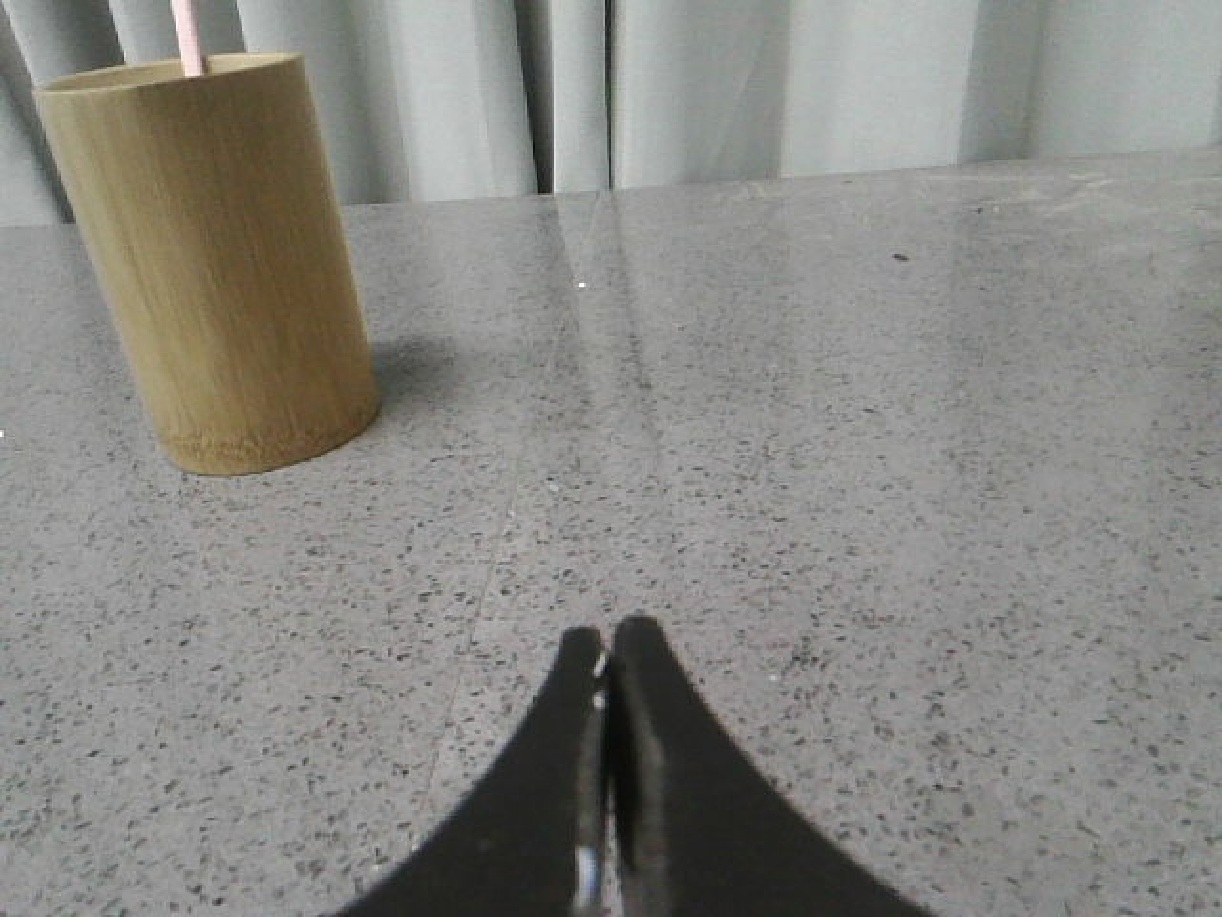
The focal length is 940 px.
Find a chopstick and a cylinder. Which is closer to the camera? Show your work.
Chopstick: at (188, 31), depth ~ 32.5 cm
Cylinder: at (216, 258), depth ~ 29.1 cm
Depths: 29.1 < 32.5
Closer to the camera: cylinder
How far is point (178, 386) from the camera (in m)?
0.31
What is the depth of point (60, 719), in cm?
22.7
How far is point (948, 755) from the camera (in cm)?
19.4
